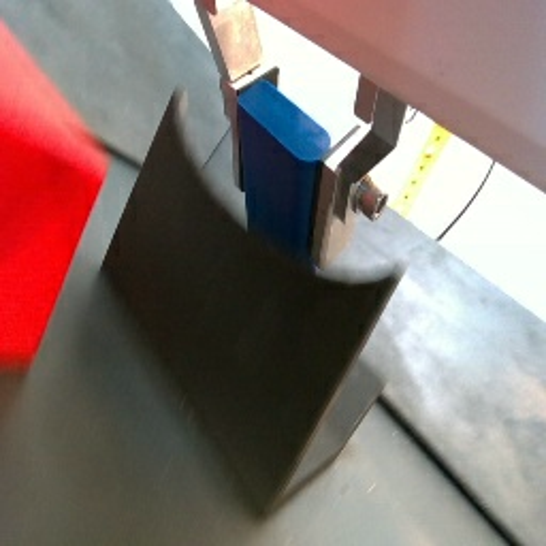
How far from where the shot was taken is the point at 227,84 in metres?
0.127

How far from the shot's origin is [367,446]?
0.713 ft

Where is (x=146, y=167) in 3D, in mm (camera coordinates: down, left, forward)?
(-38, 57, 158)

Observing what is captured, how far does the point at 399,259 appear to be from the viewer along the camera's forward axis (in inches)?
15.80

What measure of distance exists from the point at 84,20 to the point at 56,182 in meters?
0.347

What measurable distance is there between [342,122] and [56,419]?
591mm

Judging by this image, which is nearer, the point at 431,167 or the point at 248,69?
the point at 248,69

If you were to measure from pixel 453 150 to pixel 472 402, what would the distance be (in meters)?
0.348

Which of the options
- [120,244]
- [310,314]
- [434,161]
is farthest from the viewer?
[434,161]

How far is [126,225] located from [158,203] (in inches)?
0.87

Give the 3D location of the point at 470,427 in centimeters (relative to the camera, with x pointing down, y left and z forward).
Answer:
(10.0, -17.9, 29.0)

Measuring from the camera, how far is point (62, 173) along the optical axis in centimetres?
8.0

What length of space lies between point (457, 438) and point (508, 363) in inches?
3.75

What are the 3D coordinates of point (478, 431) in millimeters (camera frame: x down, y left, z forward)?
(103, -185, 289)

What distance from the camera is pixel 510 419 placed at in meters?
0.296

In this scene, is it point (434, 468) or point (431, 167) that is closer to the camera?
point (434, 468)

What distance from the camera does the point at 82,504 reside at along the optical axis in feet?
0.252

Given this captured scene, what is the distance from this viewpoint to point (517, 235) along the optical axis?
1.520 feet

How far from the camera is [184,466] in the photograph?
10.6 centimetres

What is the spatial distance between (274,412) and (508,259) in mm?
487

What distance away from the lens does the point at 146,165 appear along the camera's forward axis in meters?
0.159

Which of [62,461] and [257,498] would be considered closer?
[62,461]

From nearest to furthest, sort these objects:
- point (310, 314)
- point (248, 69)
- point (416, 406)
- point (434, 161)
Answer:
point (310, 314), point (248, 69), point (416, 406), point (434, 161)
